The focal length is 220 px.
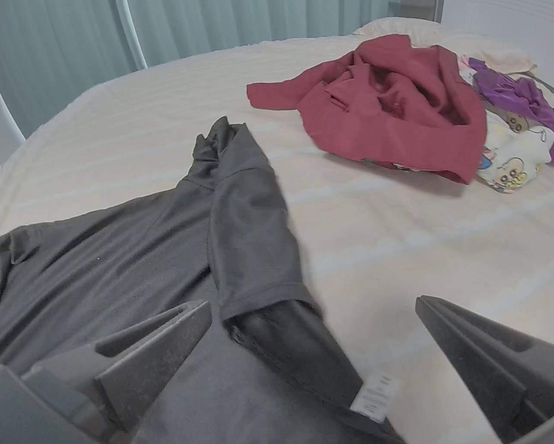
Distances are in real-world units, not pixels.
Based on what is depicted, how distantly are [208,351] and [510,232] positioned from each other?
286mm

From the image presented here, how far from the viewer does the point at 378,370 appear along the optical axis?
0.12 meters

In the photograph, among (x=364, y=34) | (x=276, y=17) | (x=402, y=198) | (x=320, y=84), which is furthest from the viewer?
(x=276, y=17)

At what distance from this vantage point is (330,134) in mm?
221

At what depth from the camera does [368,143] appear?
0.19m

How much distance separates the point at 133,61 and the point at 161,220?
156.7 centimetres

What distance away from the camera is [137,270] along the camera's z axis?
0.19 m

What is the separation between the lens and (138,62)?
43.72 inches

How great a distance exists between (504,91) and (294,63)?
52.2cm

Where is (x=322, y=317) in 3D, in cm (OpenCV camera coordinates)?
(3.0, 6.7, 15.1)

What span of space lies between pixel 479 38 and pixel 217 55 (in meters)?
1.00

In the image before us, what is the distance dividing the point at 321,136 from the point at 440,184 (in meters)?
0.14

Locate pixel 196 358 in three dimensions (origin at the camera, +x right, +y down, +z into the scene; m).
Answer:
(-0.057, 0.096, 0.144)

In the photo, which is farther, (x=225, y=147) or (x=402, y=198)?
(x=225, y=147)

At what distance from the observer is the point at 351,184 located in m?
0.22

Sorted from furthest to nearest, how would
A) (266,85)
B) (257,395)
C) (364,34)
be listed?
(364,34), (266,85), (257,395)

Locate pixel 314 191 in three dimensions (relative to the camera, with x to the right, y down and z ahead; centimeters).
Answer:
(3.8, -3.0, 22.4)

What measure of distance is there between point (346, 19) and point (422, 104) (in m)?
1.40

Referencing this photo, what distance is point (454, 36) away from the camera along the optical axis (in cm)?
40.0

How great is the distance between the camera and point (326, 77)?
0.29 meters

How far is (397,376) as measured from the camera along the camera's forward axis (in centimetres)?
12.0

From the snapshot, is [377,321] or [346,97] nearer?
[377,321]

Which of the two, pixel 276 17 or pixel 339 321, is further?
pixel 276 17
